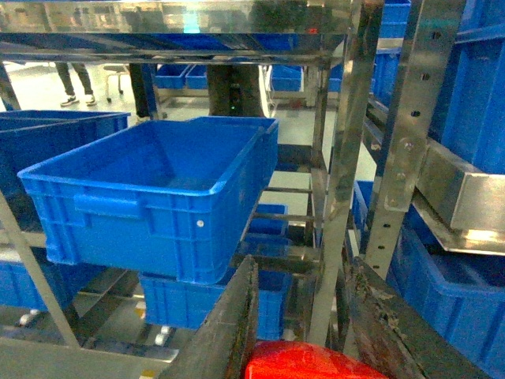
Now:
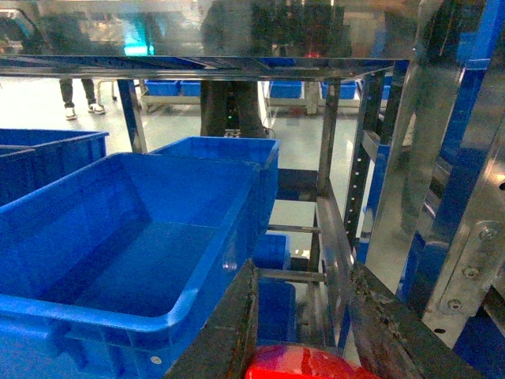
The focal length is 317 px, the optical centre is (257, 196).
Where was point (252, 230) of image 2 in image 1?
[256, 177]
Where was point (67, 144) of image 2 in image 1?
[100, 120]
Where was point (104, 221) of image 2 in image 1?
[140, 173]
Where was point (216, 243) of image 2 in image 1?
[234, 166]
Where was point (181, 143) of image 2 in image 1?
[195, 120]
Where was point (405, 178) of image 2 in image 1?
[350, 107]
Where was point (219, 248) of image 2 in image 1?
[236, 168]
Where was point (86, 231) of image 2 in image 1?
[128, 178]
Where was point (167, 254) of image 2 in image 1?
hidden
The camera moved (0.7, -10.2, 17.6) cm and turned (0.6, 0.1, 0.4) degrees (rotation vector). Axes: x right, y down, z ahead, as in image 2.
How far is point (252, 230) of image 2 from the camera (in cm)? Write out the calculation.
In image 1: (256, 177)
Lens distortion: small
Corrected for the turn = (256, 177) rotated by (-0.6, -0.1, -0.4) degrees = (255, 180)
Shift in y = 180 - 230 = -50 px
Pixels from centre = 180 - 196 = -16 px
Depth = (focal length · move down - pixels from centre · move ahead) / shift = (317 · (-10.2) - (-16) · 17.6) / (-50) = (-3233.4 - (-281.6)) / (-50) = -2951.8 / (-50) = 59.0 cm
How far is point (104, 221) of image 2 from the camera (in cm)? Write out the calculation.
In image 1: (140, 173)
Lens distortion: small
Corrected for the turn = (140, 173) rotated by (-0.6, -0.1, -0.4) degrees = (139, 177)
Shift in y = 177 - 221 = -44 px
Pixels from centre = 177 - 196 = -19 px
Depth = (focal length · move down - pixels from centre · move ahead) / shift = (317 · (-10.2) - (-19) · 17.6) / (-44) = (-3233.4 - (-334.4)) / (-44) = -2899 / (-44) = 65.9 cm
